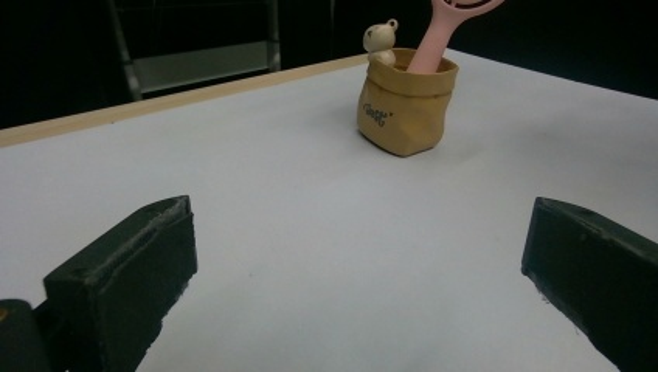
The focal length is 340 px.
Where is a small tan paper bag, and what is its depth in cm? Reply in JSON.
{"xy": [405, 98], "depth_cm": 27.7}
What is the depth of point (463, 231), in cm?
23.7
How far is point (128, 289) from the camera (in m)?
0.062
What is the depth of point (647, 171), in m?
0.318
